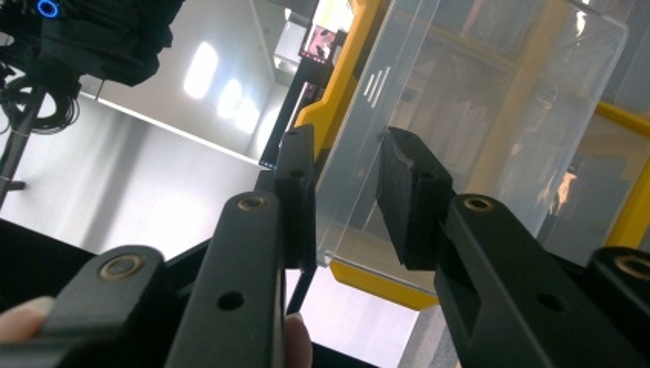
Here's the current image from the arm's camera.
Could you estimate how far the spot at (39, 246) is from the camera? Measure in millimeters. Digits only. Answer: 1065
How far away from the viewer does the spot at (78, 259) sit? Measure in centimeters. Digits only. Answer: 108.4
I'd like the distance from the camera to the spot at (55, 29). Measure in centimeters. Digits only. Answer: 126.5
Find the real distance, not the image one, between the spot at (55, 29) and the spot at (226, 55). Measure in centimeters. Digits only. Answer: 69.5
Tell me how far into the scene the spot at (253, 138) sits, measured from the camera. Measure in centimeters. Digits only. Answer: 172.8
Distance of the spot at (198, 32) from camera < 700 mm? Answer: No.
